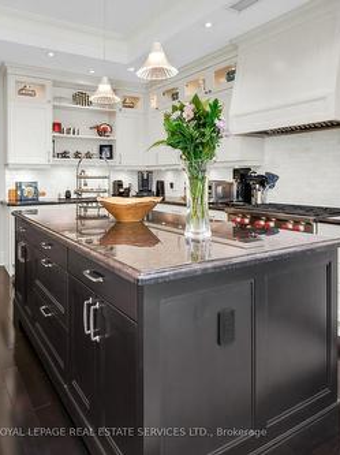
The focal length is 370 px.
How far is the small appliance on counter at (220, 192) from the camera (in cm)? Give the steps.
Edge pixels: (208, 191), (233, 191)
Actual span ≈ 33.7 cm
Span in pixels = 233 - 208 = 25 px
Depth = focal length × actual span / span in pixels = 370 × 33.7 / 25 = 498.8 cm
